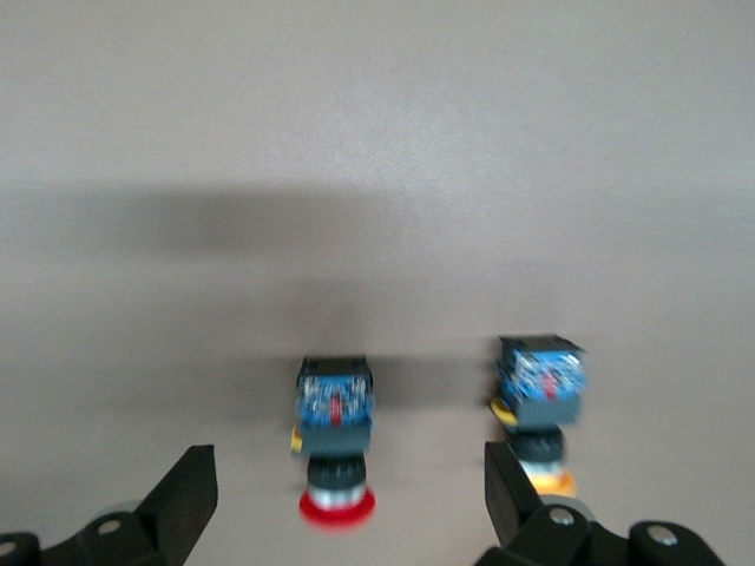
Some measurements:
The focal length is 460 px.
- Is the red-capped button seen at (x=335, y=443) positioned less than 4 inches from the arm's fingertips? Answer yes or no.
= yes
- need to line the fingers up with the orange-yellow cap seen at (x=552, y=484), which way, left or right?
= right
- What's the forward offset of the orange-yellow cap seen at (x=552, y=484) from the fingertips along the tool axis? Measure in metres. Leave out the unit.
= 0.05
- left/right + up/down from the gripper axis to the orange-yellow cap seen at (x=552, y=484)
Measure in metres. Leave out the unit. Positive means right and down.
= 0.10, 0.04
